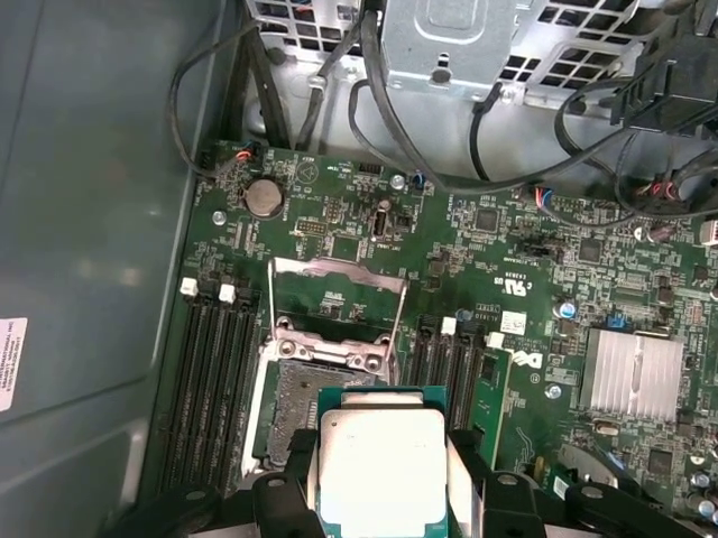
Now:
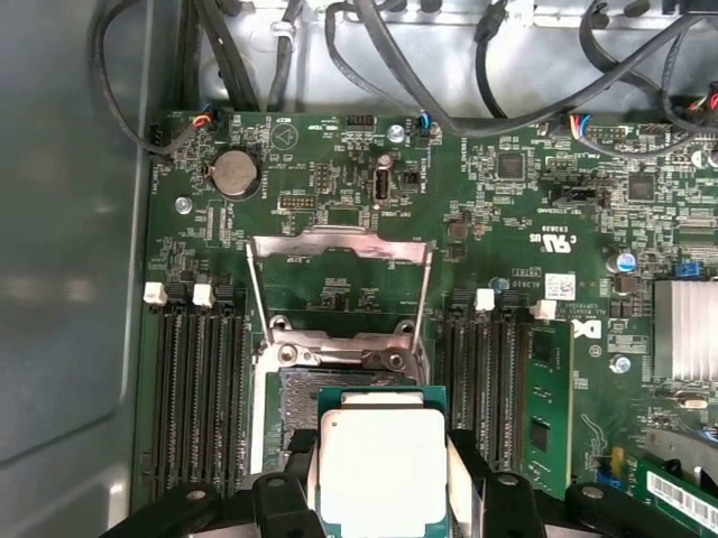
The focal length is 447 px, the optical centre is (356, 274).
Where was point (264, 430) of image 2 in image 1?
[260, 407]
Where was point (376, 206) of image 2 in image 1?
[373, 239]
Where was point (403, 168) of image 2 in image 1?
[399, 211]
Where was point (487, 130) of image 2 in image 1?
[470, 190]
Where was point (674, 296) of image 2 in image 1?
[601, 342]
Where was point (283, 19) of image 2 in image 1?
[318, 74]
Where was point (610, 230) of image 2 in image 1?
[560, 282]
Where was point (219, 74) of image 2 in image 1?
[260, 112]
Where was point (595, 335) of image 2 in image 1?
[536, 365]
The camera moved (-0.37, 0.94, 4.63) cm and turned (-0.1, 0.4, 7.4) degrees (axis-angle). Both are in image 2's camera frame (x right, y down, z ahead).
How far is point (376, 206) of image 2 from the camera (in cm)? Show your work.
In image 1: (373, 239)
Lens distortion: small
Corrected for the turn = (373, 239) rotated by (0.1, -0.4, -7.4) degrees = (365, 237)
Shift in y = 237 - 206 = 31 px
Pixels from centre = 237 - 274 = -37 px
Depth = (focal length * move down - pixels from centre * move ahead) / shift = (447 * 0.94 - (-37) * 4.63) / 31 = (420.18 - (-171.31)) / 31 = 591.49 / 31 = 19.1 cm
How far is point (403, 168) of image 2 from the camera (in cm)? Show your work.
In image 1: (399, 211)
Lens distortion: small
Corrected for the turn = (399, 211) rotated by (0.1, -0.4, -7.4) degrees = (387, 205)
Shift in y = 205 - 168 = 37 px
Pixels from centre = 205 - 274 = -69 px
Depth = (focal length * move down - pixels from centre * move ahead) / shift = (447 * 0.94 - (-69) * 4.63) / 37 = (420.18 - (-319.47)) / 37 = 739.65 / 37 = 20.0 cm
